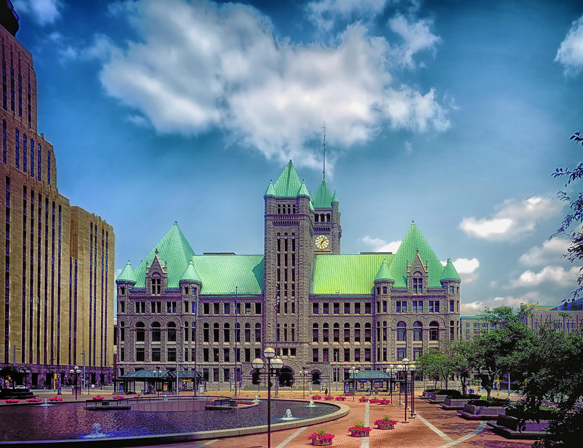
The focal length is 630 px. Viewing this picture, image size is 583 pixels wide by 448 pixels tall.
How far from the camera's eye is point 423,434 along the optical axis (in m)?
35.7

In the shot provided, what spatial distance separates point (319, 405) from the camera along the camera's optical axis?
197 ft

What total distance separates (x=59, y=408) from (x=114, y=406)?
16.8 feet

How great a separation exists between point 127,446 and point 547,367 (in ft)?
64.7

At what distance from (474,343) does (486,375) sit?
9.85 feet

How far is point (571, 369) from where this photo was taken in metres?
19.9

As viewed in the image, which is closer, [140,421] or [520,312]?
[140,421]

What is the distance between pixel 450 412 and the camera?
2044 inches

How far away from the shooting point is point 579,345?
29.8 meters

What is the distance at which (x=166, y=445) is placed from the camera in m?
30.5

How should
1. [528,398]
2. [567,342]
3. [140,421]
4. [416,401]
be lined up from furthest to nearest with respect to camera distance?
[416,401] → [140,421] → [567,342] → [528,398]

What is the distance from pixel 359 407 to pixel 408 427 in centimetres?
1934

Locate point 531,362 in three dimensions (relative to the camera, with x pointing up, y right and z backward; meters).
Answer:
(-6.03, 10.44, -27.25)

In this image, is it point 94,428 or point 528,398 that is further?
point 94,428

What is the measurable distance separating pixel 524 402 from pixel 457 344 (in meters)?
53.0

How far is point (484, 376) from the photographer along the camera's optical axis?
53156 millimetres

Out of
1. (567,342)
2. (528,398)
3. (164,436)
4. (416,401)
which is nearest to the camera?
(528,398)

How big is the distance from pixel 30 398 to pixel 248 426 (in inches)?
1784

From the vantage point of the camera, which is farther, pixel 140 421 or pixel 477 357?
pixel 477 357

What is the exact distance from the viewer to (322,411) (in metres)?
51.9

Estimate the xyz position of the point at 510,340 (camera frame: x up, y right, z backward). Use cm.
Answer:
(-921, 1732, -4947)

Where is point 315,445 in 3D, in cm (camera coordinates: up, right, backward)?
(-1081, 119, -3058)

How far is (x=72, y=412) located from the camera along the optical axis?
52219 millimetres
